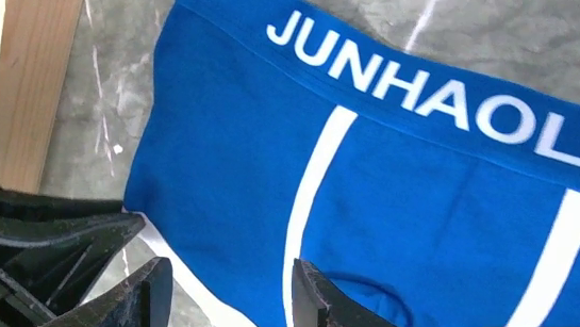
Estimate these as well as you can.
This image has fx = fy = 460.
Camera's-eye view: which sideways move, right or left, would risk hitting the underwear at (481,201)?
a. right
b. left
Answer:
a.
Sorting the image centre and the underwear at (481,201) by x descending, which comes first, the object or the centre?
a. the object
b. the centre
Answer:
a.
